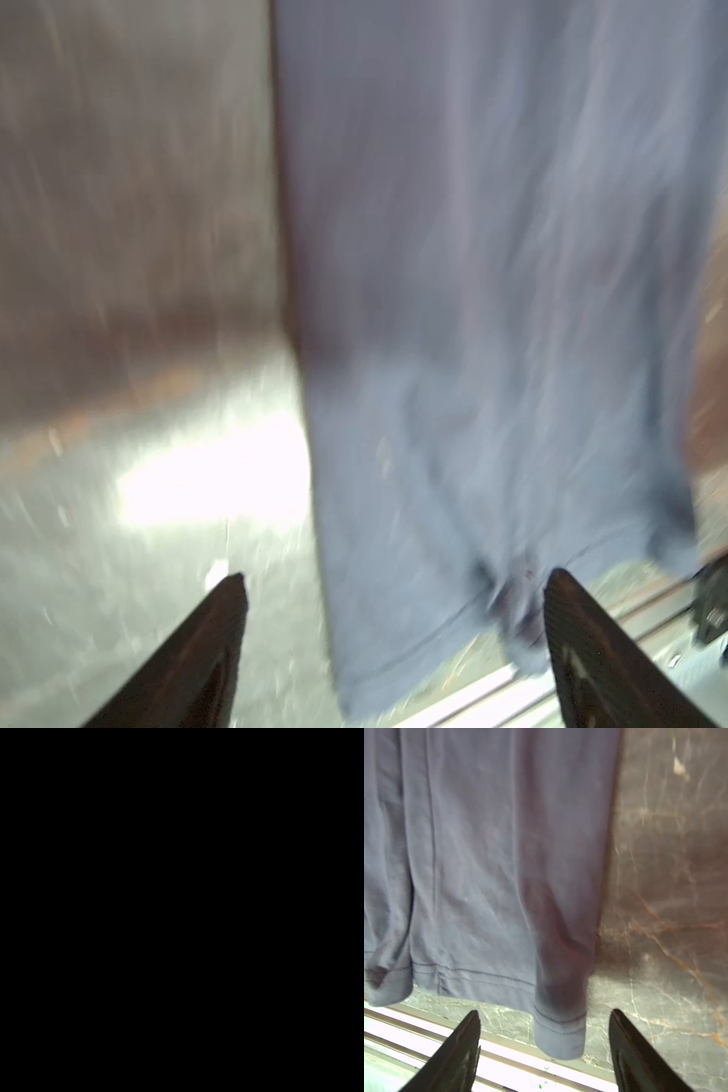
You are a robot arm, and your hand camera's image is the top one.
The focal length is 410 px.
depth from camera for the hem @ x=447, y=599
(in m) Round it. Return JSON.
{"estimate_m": 0.21}
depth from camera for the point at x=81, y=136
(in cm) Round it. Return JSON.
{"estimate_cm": 13}
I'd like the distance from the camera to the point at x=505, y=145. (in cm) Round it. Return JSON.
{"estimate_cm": 16}
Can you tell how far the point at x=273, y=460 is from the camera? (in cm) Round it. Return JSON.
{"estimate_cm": 17}
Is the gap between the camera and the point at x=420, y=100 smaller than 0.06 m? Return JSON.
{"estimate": false}
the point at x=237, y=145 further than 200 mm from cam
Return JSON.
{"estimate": false}
